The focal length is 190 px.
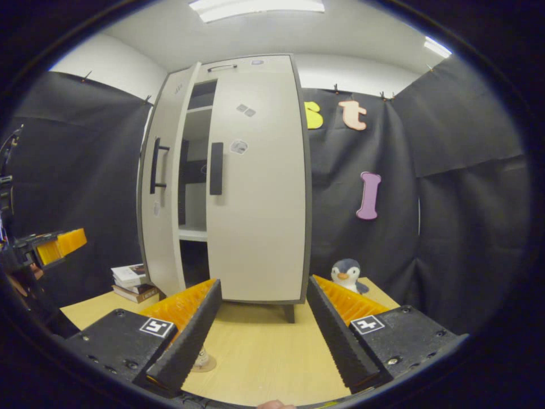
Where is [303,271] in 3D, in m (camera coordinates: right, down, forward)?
(0.089, 0.209, 0.470)

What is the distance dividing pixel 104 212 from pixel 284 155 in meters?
1.01

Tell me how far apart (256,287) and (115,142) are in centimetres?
117.3

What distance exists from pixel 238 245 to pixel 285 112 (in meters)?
0.45

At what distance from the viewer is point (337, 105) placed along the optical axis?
987mm

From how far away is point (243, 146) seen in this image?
1.526 feet

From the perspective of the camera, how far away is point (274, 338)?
438 mm

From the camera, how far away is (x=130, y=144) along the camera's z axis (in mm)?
839

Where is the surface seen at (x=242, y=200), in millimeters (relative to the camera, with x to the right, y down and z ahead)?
(-77, -11, 464)

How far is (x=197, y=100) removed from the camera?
60.4 cm

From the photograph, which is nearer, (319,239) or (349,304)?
(349,304)

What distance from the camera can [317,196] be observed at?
100.0 cm

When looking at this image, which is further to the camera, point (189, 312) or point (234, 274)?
point (234, 274)

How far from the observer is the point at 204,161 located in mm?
770

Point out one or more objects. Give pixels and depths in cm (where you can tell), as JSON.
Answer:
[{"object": "clear bottle", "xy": [202, 359]}, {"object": "toy penguin", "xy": [346, 273], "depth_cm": 57.4}]

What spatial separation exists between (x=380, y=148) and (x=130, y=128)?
158.9 centimetres

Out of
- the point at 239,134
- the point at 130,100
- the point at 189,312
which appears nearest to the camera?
the point at 189,312

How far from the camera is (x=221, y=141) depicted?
1.519 ft
